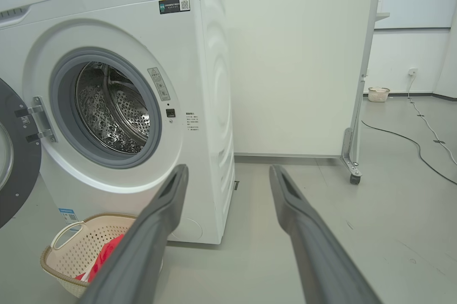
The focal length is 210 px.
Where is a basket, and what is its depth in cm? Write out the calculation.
Position in the image: (77, 245)
Opposite edges: (57, 279), (105, 212)
Span in pixels = √((105 − 57)² + (279 − 212)²) = 82 px
True span ≈ 22.4 cm
Distance from the camera = focal length × true span ÷ span in pixels = 210 × 22.4 ÷ 82 = 57.4 cm
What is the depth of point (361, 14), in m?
0.80
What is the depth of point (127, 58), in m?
0.47
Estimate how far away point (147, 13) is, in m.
0.41
